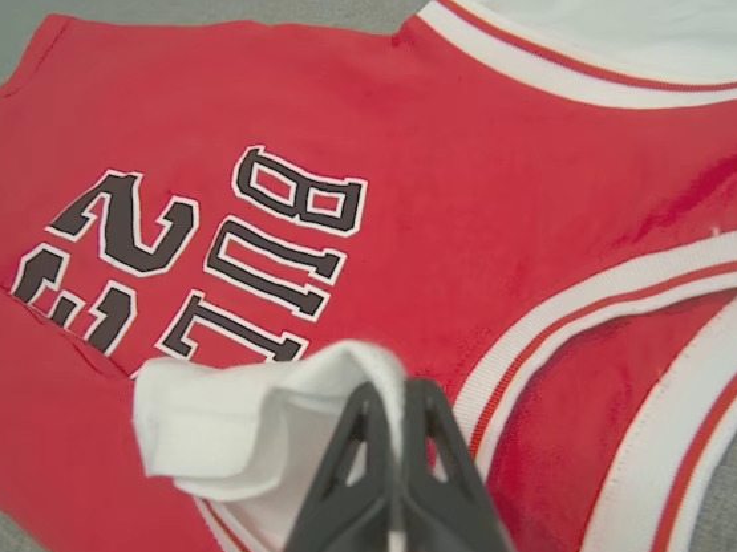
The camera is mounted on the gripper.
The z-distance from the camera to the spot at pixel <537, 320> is 18.5 centimeters.
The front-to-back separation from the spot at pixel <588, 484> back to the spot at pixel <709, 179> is 3.3 centimeters.
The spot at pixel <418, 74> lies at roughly 25.8 centimeters from the camera.
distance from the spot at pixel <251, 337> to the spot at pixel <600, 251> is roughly 11.3 centimeters
